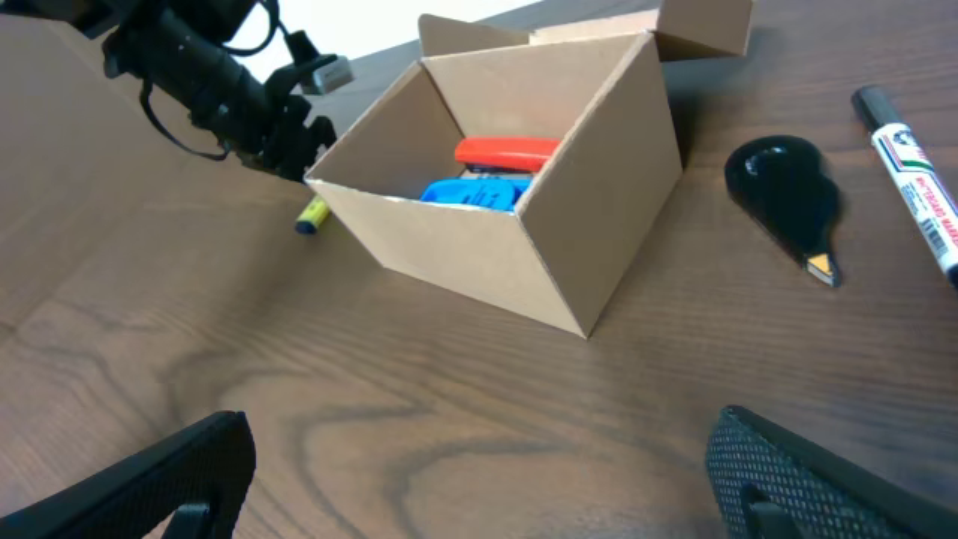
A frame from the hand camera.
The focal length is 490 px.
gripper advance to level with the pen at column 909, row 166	16 cm
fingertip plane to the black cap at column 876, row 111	20 cm
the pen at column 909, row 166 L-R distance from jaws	20 cm to the right
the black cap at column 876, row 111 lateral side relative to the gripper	right
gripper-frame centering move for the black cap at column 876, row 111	22 cm to the right / 4 cm up
